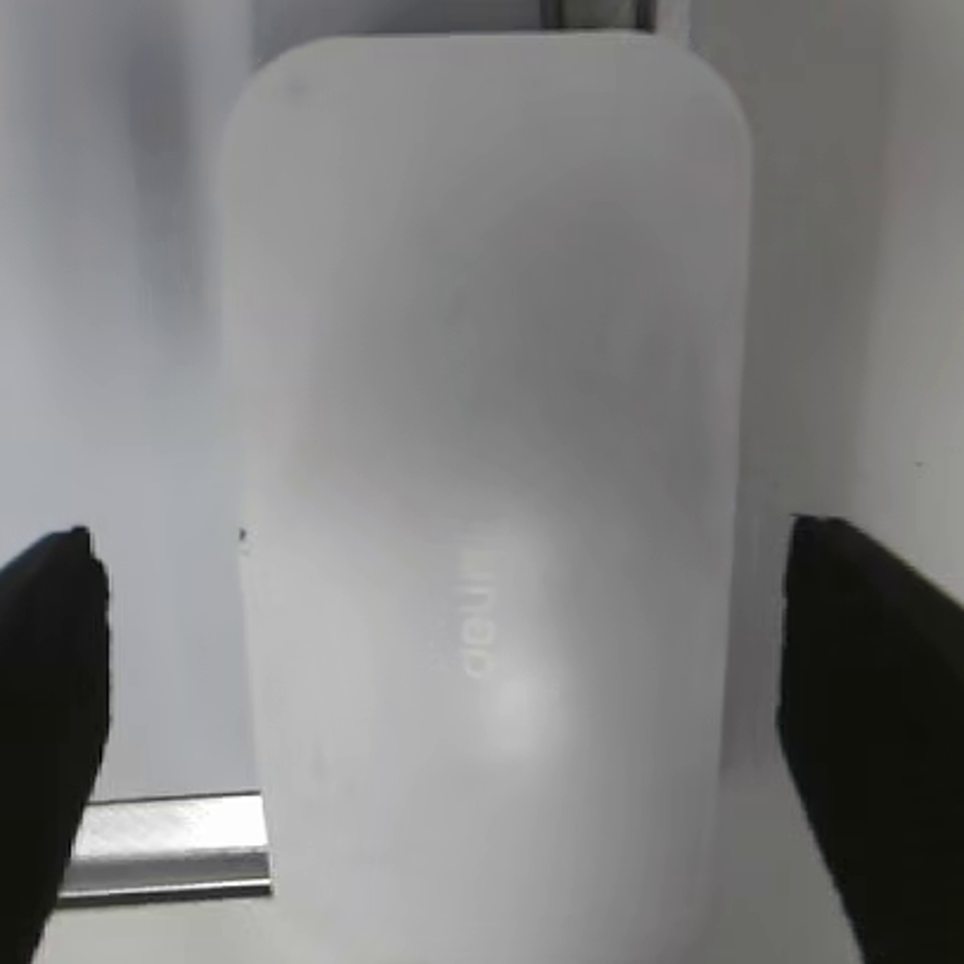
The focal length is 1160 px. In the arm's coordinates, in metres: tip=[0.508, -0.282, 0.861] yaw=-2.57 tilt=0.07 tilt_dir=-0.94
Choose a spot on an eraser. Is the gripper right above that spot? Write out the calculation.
Eraser: pixel (486, 477)
Spot straight below the gripper: (441, 498)
Gap right in the image ≈ 0.006 m
Gap up in the image ≈ 0.003 m
Image right, in the arm's axes = (cos(yaw), sin(yaw)) = (cos(-2.57), sin(-2.57)) = (-0.841, -0.541)
Image up, in the arm's axes = (-sin(yaw), cos(yaw)) = (0.541, -0.841)
Move = gap right × image right + gap up × image up = 0.006 × (-0.841, -0.541) + 0.003 × (0.541, -0.841) = (-0.003, -0.006) m
New position = tip + move = (0.508, -0.282) + (-0.003, -0.006) = (0.505, -0.288) m
Distance to move = √((-0.003)² + (-0.006)²) = 0.007 m
Lined up (within 0.02 m)? 0.007 < 0.02, so yes
